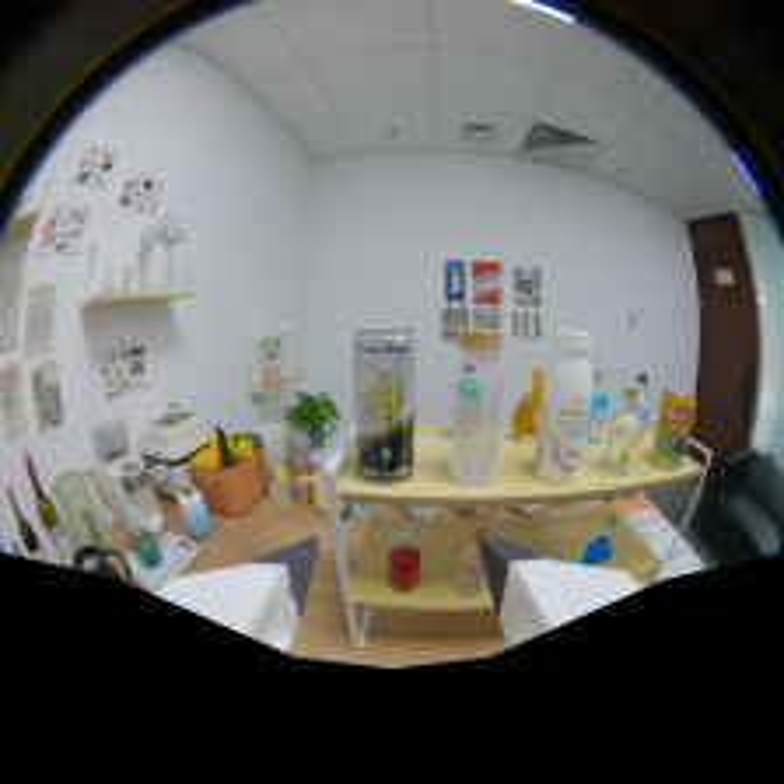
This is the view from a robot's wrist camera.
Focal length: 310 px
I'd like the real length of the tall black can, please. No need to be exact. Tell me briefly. Probably 5 inches.
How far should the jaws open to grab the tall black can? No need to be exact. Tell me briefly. Something like 2 inches.
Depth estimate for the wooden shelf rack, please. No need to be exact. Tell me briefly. The wooden shelf rack sits about 11 inches away.
